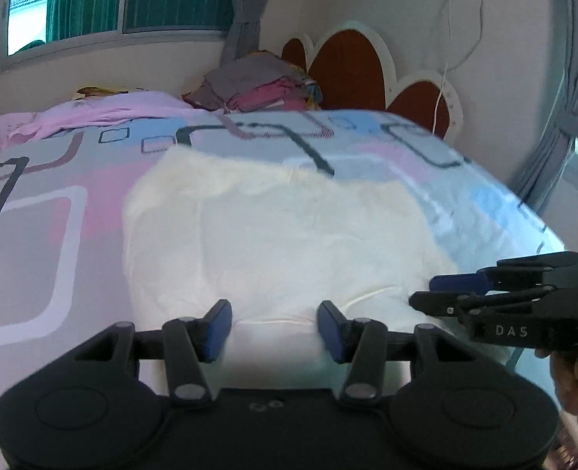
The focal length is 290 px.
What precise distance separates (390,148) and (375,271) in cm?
53.9

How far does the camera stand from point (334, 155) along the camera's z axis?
536 mm

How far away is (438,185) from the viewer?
1.796 feet

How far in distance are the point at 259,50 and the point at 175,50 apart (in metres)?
0.592

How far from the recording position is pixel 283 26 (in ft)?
5.555

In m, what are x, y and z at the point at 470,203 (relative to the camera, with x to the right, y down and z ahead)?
(0.391, -0.070, 0.528)

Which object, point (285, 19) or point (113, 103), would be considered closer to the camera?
point (113, 103)

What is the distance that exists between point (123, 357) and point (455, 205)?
57.6cm

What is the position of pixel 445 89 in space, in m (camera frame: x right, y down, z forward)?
(0.662, -0.615, 0.968)

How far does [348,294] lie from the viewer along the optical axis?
0.579 feet

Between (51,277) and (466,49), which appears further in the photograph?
(466,49)

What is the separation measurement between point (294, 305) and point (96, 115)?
2.483 ft

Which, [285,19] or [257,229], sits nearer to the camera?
[257,229]

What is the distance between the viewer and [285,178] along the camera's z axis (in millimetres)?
244

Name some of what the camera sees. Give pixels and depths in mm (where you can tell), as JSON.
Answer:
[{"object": "scalloped brown headboard", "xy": [345, 69], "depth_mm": 1375}, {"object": "pink blanket", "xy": [101, 112], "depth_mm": 599}, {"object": "large cream garment", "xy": [283, 229], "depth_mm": 204}, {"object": "patterned bed cover", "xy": [30, 229]}]

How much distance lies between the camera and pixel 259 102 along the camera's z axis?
131.8 cm

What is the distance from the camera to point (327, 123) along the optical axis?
695mm

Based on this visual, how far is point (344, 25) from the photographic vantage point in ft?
4.201
